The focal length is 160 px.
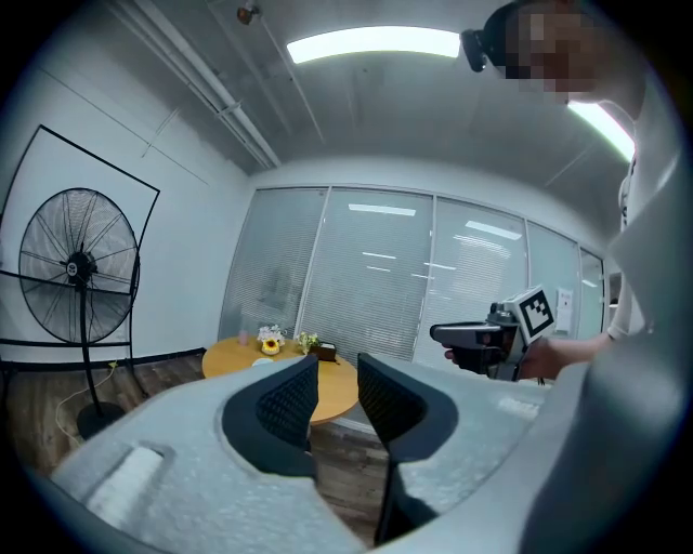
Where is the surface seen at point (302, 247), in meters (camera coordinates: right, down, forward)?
(-0.455, -0.298, 1.715)

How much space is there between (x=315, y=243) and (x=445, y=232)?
1320 mm

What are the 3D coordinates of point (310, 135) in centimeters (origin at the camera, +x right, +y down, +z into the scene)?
(-52.8, -211.9, 201.7)

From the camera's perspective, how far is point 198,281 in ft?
5.365

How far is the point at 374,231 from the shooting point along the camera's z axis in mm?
1584

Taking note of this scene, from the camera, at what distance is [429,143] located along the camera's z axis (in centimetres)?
162.5

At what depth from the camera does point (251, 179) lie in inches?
82.75

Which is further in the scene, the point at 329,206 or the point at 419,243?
the point at 329,206

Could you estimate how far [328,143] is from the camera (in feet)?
6.270

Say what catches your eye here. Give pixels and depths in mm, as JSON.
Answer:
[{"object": "table", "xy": [233, 359], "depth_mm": 804}]

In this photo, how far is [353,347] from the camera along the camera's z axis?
1440 millimetres

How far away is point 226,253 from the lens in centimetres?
193.9

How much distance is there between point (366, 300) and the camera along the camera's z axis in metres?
1.489

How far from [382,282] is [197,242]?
7.148 ft

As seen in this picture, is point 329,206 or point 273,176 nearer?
point 329,206

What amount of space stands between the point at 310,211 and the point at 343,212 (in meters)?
0.397

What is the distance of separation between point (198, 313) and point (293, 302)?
134.9 cm

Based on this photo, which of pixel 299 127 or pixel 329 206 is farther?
pixel 299 127
